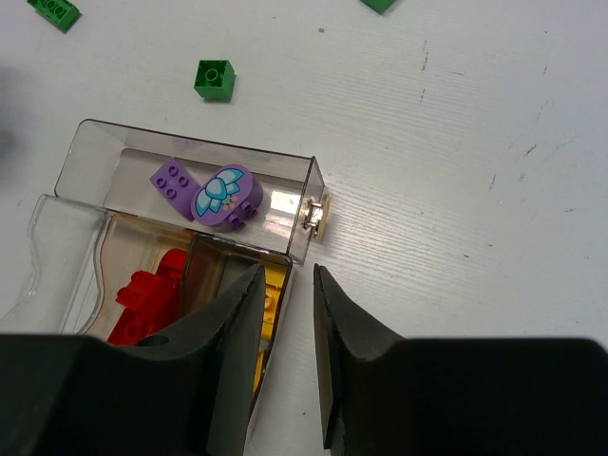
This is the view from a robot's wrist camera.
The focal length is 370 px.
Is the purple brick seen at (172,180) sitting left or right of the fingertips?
left
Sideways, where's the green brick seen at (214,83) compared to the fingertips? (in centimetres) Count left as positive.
8.6
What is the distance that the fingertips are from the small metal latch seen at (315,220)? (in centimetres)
16.0
